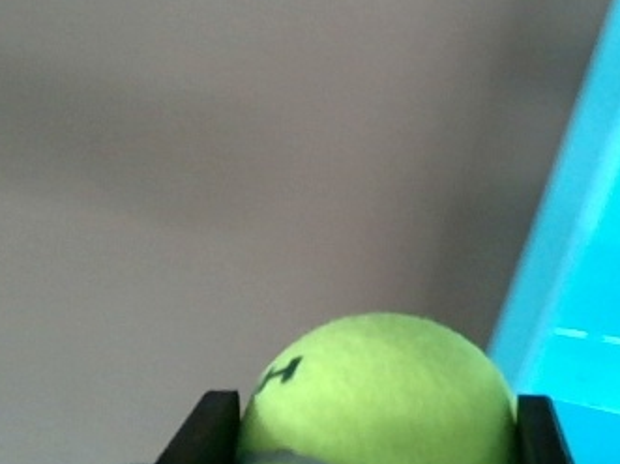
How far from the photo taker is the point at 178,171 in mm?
392

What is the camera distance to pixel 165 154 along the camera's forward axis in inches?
15.28

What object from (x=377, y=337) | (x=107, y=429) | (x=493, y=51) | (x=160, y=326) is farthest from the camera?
(x=107, y=429)

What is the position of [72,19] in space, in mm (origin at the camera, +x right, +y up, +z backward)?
(-113, 103, -363)

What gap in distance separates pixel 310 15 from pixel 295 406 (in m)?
0.246

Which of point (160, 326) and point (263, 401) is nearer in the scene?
point (263, 401)

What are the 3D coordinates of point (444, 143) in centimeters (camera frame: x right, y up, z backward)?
(6.9, 4.6, -36.5)

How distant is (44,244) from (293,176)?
0.143m

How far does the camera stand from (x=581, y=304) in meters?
0.399

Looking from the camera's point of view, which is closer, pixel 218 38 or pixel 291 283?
pixel 218 38

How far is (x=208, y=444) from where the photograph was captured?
0.469ft

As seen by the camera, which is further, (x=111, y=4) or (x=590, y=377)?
(x=590, y=377)

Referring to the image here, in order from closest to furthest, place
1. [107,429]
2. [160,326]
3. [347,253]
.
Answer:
[347,253], [160,326], [107,429]

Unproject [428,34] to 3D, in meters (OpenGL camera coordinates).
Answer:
(0.057, 0.096, -0.341)

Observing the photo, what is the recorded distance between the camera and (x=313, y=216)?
1.290ft

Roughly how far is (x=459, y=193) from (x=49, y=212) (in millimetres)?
218

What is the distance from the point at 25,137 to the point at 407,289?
0.704 feet

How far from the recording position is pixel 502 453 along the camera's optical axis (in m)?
0.138

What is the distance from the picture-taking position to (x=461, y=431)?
0.443ft

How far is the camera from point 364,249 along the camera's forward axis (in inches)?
15.67

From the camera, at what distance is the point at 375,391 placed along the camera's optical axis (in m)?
0.137

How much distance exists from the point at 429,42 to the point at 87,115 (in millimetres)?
177

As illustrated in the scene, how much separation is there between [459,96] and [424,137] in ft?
0.093
